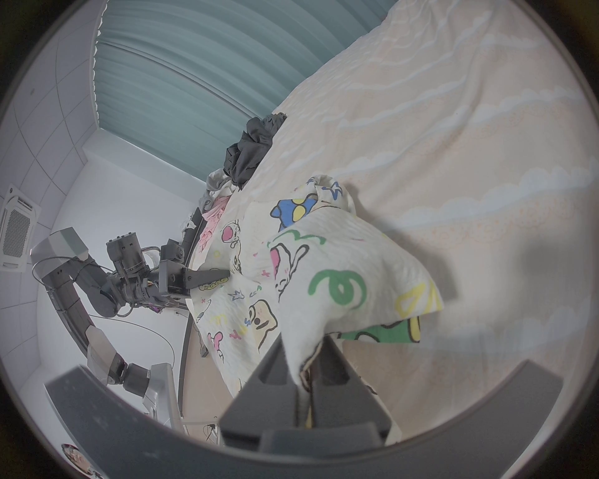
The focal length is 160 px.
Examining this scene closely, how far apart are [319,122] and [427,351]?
35.8 cm

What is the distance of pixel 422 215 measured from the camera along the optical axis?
91mm

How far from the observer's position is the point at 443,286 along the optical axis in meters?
0.07

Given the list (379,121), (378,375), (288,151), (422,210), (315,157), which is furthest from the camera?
(288,151)

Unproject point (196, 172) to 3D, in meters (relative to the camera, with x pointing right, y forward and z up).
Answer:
(-1.621, 2.170, 1.067)

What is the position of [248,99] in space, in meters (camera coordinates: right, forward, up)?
(-0.472, 1.177, 1.319)

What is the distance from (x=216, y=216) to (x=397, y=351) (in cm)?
80.4

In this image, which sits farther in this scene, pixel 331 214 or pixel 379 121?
pixel 379 121

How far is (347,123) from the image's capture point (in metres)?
0.19

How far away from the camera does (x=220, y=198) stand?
0.71 m

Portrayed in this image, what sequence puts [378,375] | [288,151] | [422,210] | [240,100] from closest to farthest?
[378,375], [422,210], [288,151], [240,100]

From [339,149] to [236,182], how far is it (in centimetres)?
49.7

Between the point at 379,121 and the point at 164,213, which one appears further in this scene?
the point at 164,213

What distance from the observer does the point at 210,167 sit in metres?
2.07

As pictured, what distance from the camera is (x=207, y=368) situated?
1.28 m

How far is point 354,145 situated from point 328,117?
14.0cm

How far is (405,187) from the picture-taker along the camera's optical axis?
10.6 cm

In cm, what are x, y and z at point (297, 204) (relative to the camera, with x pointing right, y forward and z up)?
(-0.1, 11.6, 2.6)

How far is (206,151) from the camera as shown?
1.80 metres

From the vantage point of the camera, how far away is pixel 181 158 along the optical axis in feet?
6.24

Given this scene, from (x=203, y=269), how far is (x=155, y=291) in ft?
0.30

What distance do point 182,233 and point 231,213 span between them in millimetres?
2300
